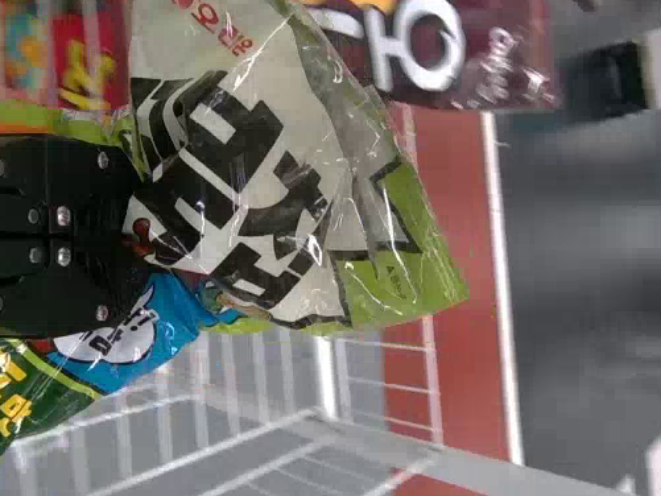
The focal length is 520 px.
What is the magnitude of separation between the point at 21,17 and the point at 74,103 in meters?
0.073

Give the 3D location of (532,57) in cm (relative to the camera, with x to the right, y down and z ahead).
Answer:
(10.7, -10.2, 27.3)

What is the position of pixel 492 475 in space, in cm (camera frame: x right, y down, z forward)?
(9.0, 12.7, 29.1)

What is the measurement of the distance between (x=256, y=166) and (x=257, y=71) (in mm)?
27

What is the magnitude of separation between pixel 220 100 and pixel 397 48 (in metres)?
0.147

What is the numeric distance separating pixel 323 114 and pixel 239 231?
0.144 ft

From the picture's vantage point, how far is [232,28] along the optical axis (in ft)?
0.490

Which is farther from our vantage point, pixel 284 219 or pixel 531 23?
pixel 531 23

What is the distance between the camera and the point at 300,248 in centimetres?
16.3

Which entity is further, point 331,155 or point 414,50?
point 414,50

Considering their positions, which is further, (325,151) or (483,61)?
(483,61)

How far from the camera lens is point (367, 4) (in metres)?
0.262

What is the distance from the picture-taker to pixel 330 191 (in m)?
0.162

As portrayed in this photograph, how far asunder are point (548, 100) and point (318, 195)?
0.182m

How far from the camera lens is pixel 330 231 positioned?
0.164 meters

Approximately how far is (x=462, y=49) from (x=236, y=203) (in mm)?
174

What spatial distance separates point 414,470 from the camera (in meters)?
0.321

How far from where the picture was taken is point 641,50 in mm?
3244

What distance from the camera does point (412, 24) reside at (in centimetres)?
26.4

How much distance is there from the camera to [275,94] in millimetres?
150

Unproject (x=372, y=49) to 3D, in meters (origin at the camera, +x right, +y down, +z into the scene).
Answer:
(0.022, -0.102, 0.263)
